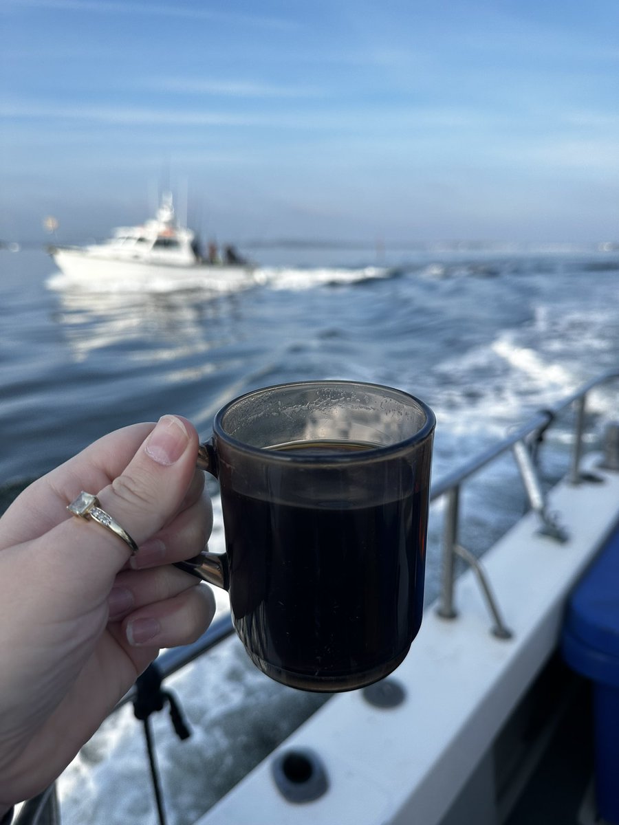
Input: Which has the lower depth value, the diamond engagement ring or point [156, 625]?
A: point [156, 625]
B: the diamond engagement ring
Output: B
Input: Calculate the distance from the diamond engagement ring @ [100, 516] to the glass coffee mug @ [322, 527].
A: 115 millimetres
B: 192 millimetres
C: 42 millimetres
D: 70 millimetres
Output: D
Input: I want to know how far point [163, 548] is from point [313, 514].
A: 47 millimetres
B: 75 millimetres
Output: B
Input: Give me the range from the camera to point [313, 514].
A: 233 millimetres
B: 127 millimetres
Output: A
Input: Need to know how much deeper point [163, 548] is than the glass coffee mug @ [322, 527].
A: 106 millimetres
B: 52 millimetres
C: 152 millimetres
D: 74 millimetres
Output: B
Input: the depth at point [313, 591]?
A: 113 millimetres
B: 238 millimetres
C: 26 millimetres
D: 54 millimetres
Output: B
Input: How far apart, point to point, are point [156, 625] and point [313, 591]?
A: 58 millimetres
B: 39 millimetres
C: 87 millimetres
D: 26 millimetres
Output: C
